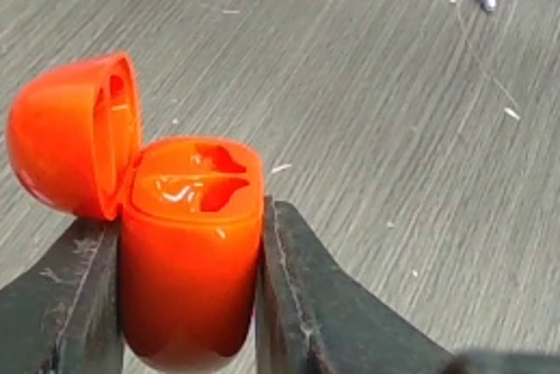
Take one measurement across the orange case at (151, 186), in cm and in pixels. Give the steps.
Actual size ≈ 4.7 cm
Opposite edges: (71, 65), (247, 332)
Size in pixels = √((247 − 71)² + (332 − 65)²) = 320 px
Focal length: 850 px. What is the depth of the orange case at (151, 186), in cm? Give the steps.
Distance from the camera = focal length × actual size ÷ size in pixels = 850 × 4.7 ÷ 320 = 12.5 cm
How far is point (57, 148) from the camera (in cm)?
11.8
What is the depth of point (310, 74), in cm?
40.3
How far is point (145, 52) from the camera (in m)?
0.396
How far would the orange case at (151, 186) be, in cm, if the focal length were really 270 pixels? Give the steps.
Distance from the camera = focal length × actual size ÷ size in pixels = 270 × 4.7 ÷ 320 = 4.0 cm
